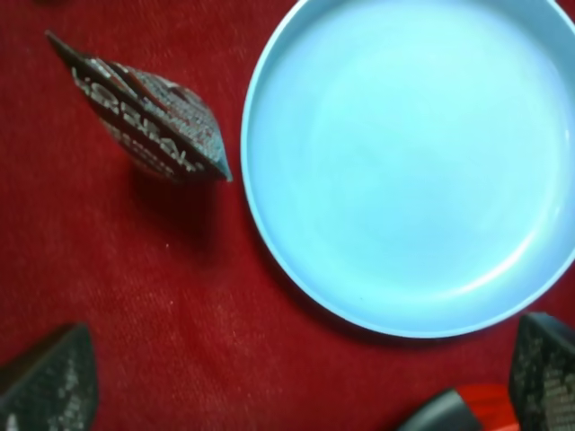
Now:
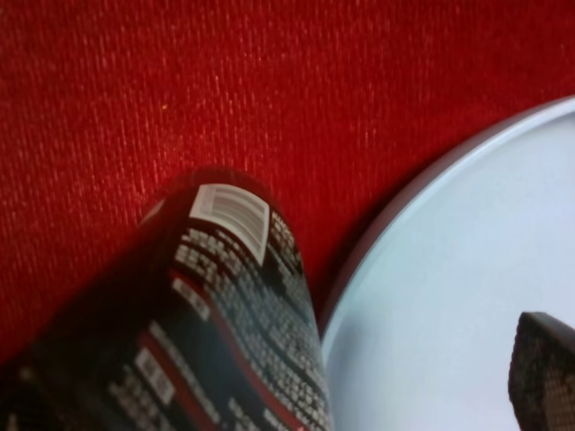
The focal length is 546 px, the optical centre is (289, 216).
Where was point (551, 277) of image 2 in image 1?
[392, 104]
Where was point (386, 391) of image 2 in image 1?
[316, 209]
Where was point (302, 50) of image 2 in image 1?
[189, 17]
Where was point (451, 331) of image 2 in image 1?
[343, 158]
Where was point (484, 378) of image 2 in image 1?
[379, 184]
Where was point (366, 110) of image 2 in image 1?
[237, 39]
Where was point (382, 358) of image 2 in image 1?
[304, 186]
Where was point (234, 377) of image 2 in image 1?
[146, 93]
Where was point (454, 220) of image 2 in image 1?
[313, 85]
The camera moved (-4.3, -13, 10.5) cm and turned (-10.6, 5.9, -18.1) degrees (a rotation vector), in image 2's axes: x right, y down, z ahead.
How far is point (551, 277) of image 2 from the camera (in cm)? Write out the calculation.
Same point in image 1: (392, 104)
Lens distortion: small
Corrected for the turn = (392, 104) rotated by (10.6, -5.9, 18.1) degrees = (386, 29)
Parallax in y = 29 − 277 = -248 px
Pixels from centre = 29 − 216 = -187 px
Depth = (focal length × move down − pixels from centre × move ahead) ÷ parallax = (546 × (-13) − (-187) × 10.5) ÷ (-248) = (-7098 − (-1963.5)) ÷ (-248) = -5134.5 ÷ (-248) = 20.7 cm
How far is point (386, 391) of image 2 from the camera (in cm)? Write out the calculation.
Same point in image 1: (316, 209)
Lens distortion: small
Corrected for the turn = (316, 209) rotated by (10.6, -5.9, 18.1) degrees = (277, 108)
Parallax in y = 108 − 391 = -283 px
Pixels from centre = 108 − 216 = -108 px
Depth = (focal length × move down − pixels from centre × move ahead) ÷ parallax = (546 × (-13) − (-108) × 10.5) ÷ (-283) = (-7098 − (-1134)) ÷ (-283) = -5964 ÷ (-283) = 21.1 cm
